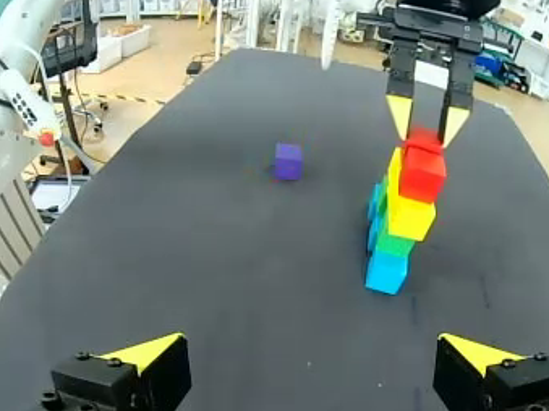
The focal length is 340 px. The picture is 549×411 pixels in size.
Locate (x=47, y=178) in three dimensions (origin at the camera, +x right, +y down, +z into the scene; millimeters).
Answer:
(-796, -99, 1002)

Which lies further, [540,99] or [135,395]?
[540,99]

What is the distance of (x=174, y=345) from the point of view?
0.312 feet

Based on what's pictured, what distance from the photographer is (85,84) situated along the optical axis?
8.052 feet

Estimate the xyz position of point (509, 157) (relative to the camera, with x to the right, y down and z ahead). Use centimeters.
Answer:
(41.6, -9.2, 50.6)

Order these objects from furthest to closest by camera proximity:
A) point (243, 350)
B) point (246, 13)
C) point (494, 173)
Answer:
point (246, 13), point (494, 173), point (243, 350)

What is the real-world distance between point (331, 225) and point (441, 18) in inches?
8.98

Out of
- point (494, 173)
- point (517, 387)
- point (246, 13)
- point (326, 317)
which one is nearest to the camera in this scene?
point (517, 387)

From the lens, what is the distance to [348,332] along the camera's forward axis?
0.859 feet

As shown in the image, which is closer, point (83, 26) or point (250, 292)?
point (250, 292)

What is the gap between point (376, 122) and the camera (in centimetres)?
53.3

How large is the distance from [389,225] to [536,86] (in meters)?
4.763

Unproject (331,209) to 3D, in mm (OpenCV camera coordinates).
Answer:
(62, 4, 371)

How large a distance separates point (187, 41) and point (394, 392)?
3.729m

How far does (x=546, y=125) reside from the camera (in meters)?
2.688

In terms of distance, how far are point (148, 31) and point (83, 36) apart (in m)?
1.726

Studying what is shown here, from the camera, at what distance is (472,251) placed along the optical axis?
13.17 inches

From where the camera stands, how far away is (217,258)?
0.312 meters

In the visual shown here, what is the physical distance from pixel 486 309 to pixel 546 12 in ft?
16.451

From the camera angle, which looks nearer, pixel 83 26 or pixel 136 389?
pixel 136 389

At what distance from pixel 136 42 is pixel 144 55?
22.2cm

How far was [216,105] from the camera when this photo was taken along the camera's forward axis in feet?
1.744

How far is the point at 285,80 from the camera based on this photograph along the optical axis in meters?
0.629
